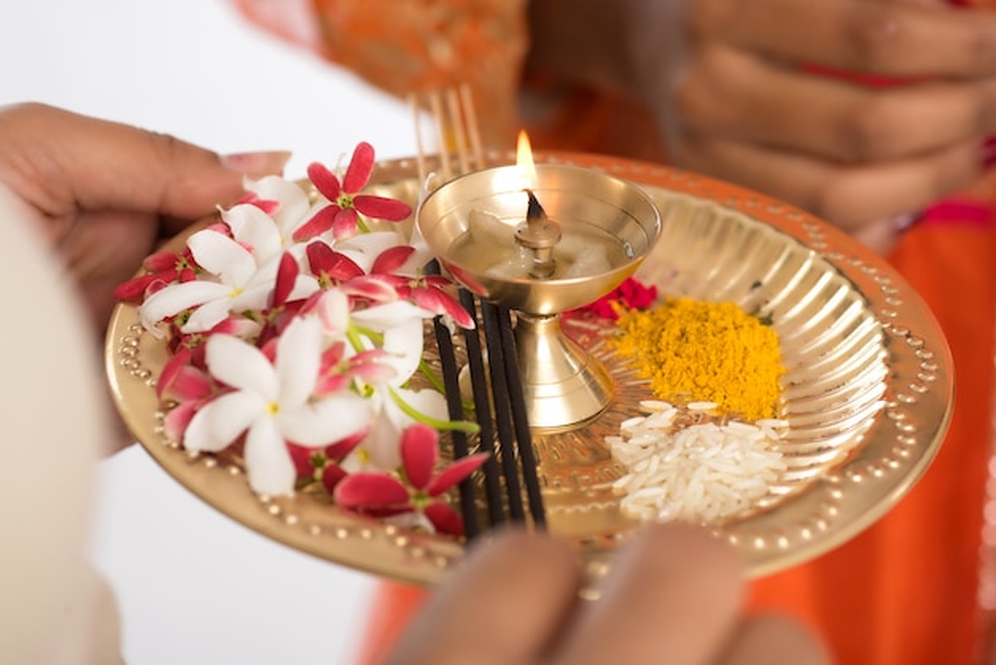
Input: Seen from the camera, which is farther off, the spot at (x=812, y=247) or the white flower seen at (x=272, y=404)?
A. the white flower seen at (x=272, y=404) B. the spot at (x=812, y=247)
Output: B
Input: Distance of the lamp wick holder seen at (x=544, y=266) from the lens?
A. 0.445 meters B. 0.288 meters
Output: A
Input: In this photo, does the spot at (x=264, y=428) lie less than 0.17 meters from the point the shot was taken from?
A. No B. Yes
Output: A
